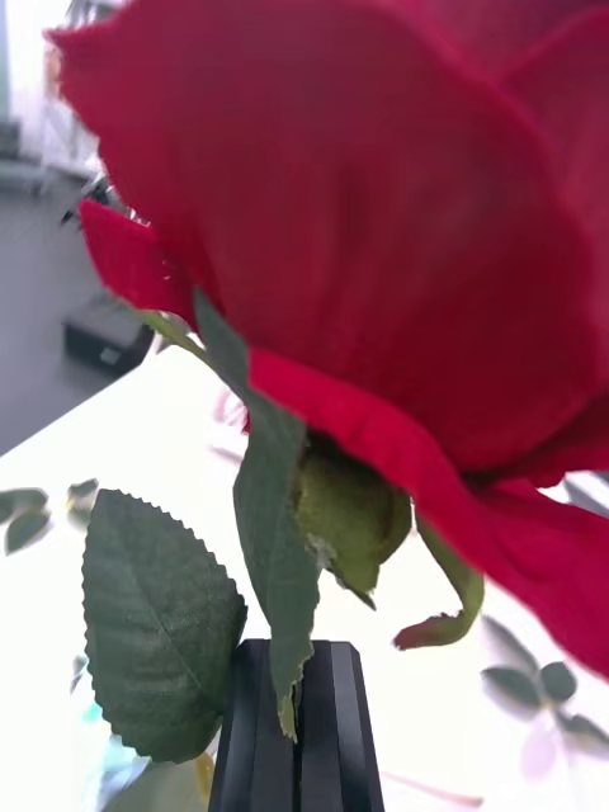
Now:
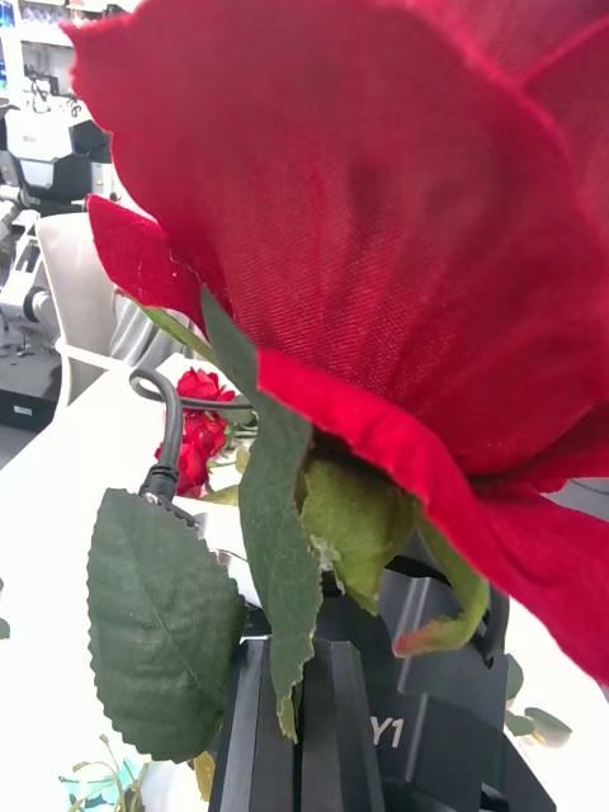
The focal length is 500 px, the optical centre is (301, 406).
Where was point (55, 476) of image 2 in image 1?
[150, 405]
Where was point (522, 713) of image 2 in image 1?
[571, 718]
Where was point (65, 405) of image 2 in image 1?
[154, 354]
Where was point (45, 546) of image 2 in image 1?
[136, 461]
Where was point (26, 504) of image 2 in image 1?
[122, 422]
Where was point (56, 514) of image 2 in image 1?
[148, 437]
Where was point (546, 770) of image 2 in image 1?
[589, 777]
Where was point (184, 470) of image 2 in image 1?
hidden
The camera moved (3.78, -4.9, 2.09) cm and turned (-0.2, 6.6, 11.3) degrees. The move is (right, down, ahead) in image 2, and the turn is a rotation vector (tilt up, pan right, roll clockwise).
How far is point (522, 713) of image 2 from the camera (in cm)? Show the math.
In image 1: (571, 718)
Lens distortion: too large to triangulate
Depth ≈ 45.1 cm
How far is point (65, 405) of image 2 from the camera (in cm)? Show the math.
In image 1: (154, 354)
Lens distortion: small
Corrected for the turn = (154, 354) rotated by (0.2, -6.6, -11.3) degrees = (81, 387)
Disparity in y = 387 - 405 = -18 px
Pixels from centre = 387 - 406 = -19 px
Depth = (focal length × move down - pixels from centre × move ahead) / disparity = (500 × (-4.9) - (-19) × 2.09) / (-18) = (-2450 - (-39.71)) / (-18) = -2410.29 / (-18) = 133.9 cm
